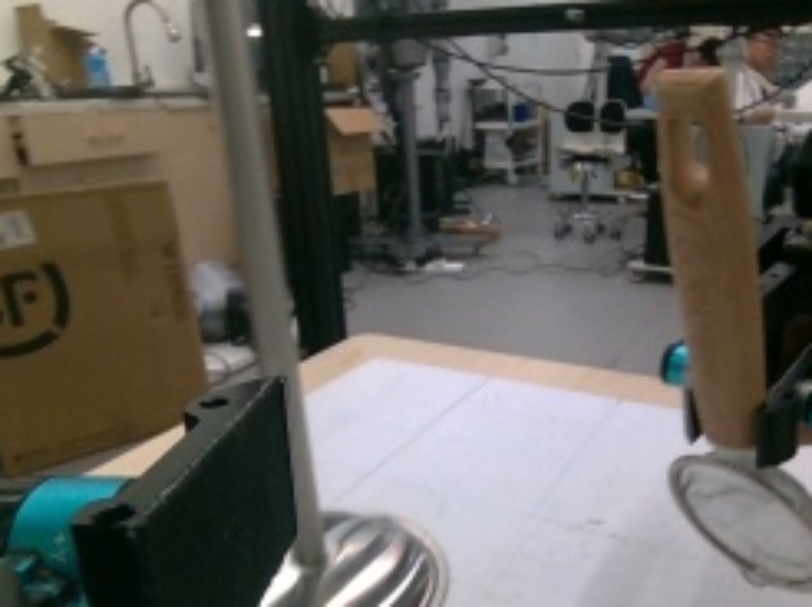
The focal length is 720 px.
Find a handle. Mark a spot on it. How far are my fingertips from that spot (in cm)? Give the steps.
Where the fingertips would meet: pixel (559, 429), depth ≈ 11.4 cm
Handle: pixel (711, 222), depth ≈ 18.6 cm
Forward = object depth - fingertip depth = 18.6 - 11.4 = 7.2 cm
Right of the fingertips ≈ 4.6 cm
Down from the fingertips ≈ -4.9 cm
Distance = √(forward² + right² + down²) = √(7.2² + 4.6² + (-4.9)²) = 9.8 cm
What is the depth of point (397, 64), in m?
3.356
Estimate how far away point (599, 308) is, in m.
2.949
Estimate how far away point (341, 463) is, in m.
0.522
